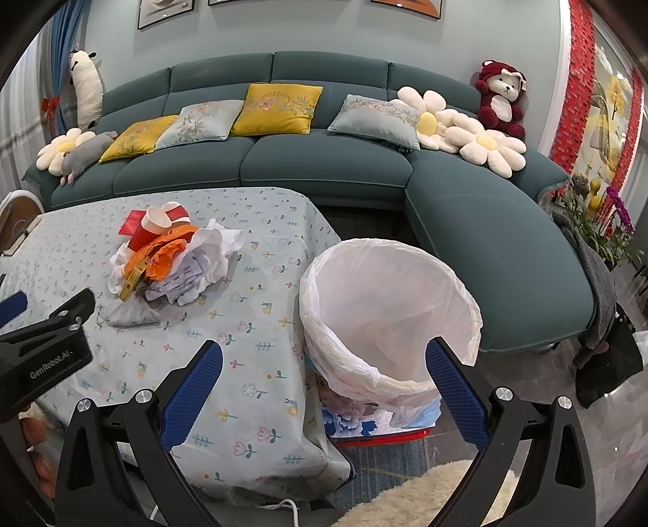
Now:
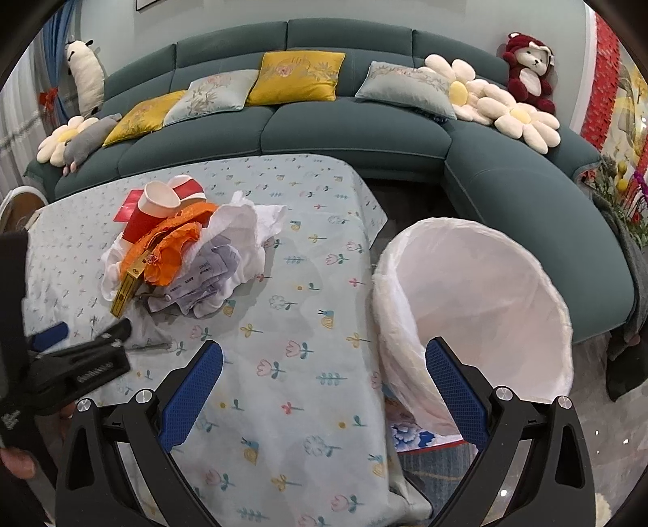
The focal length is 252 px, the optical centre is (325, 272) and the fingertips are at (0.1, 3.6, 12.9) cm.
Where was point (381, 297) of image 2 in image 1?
[301, 293]
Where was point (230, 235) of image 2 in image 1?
[205, 249]
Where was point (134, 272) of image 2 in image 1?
[140, 269]
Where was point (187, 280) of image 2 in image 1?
[175, 278]
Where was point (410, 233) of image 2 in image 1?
[333, 250]
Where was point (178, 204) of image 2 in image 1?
[170, 225]
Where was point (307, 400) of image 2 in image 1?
[247, 359]
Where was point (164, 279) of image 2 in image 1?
[160, 276]
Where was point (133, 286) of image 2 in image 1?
[137, 280]
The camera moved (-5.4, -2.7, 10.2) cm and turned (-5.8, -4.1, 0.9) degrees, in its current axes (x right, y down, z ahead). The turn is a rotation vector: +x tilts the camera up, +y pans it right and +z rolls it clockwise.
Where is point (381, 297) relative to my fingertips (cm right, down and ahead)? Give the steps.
Match in image 1: (301, 293)
Lens distortion: small
Corrected for the turn = (301, 293) rotated by (5.8, 4.1, -0.9) degrees = (319, 268)
Disparity in x = 319 − 381 = -62 px
Pixels from centre = 319 − 325 = -6 px
Depth = (focal length × move right − pixels from centre × move ahead) / disparity = (252 × (-5.4) − (-6) × 10.2) / (-62) = (-1360.8 − (-61.2)) / (-62) = -1299.6 / (-62) = 21.0 cm
Right of the camera = (x − centre x) × depth / focal length = (381 − 325) × 21.0 / 252 = 4.7 cm
Down from the camera = (y − centre y) × depth / focal length = (297 − 272) × 21.0 / 252 = 2.1 cm
From the fingertips = (right, down, depth) − fingertips = (4.7, 2.1, 21.0) − (0.1, 3.6, 12.9) = (4.6, -1.5, 8.1) cm
Between the fingers? no
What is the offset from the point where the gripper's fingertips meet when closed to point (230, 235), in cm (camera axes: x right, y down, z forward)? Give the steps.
Match in image 1: (205, 249)
Lens distortion: small
Corrected for the turn = (205, 249) rotated by (5.8, 4.1, -0.9) degrees = (224, 226)
Disparity in y = 226 − 235 = -9 px, too small to triangulate
Depth by eye ≈ 20.1 cm
Right of the camera ≈ -8.0 cm
Down from the camera ≈ -3.1 cm
From the fingertips = (right, down, depth) − fingertips = (-8.0, -3.1, 20.1) − (0.1, 3.6, 12.9) = (-8.1, -6.7, 7.2) cm
Between the fingers? no
